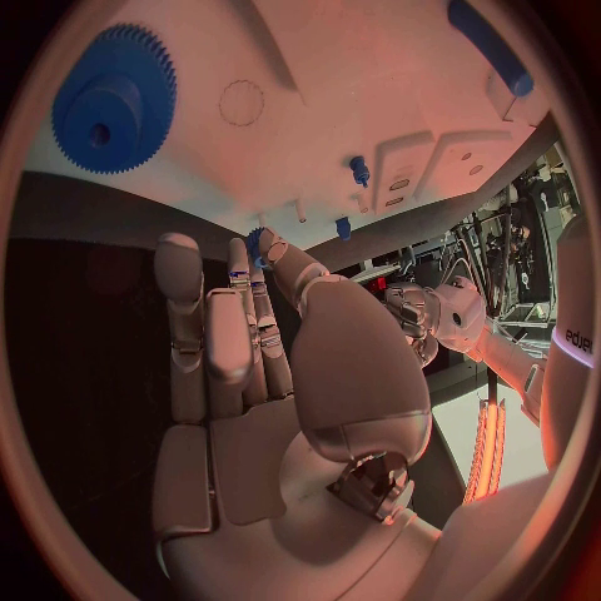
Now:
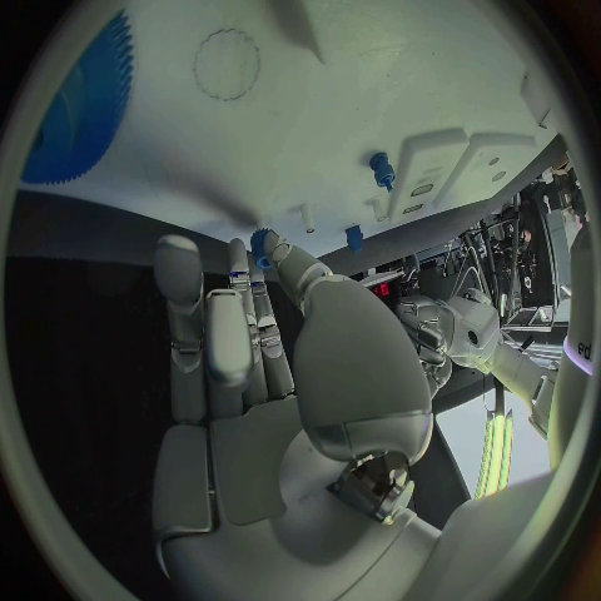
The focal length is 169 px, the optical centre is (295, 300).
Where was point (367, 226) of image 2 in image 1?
[354, 217]
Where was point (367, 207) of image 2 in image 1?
[352, 200]
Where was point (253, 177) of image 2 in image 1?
[256, 178]
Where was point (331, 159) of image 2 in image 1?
[317, 163]
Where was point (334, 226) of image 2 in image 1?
[325, 217]
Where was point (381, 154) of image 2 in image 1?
[358, 157]
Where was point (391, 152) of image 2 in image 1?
[367, 155]
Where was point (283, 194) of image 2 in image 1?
[280, 191]
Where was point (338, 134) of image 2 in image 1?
[321, 145]
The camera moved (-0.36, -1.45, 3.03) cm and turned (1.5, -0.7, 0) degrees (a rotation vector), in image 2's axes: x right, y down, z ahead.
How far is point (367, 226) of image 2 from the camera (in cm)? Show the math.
In image 1: (354, 217)
Lens distortion: too large to triangulate
Depth by eye ~ 20.9 cm
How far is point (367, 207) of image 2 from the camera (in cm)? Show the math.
In image 1: (352, 200)
Lens distortion: too large to triangulate
Depth by eye ~ 16.0 cm
